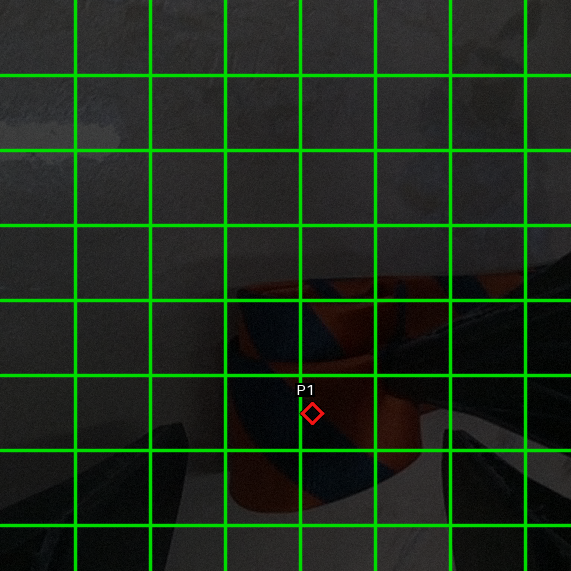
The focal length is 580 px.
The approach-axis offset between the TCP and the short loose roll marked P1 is 0.011 m.
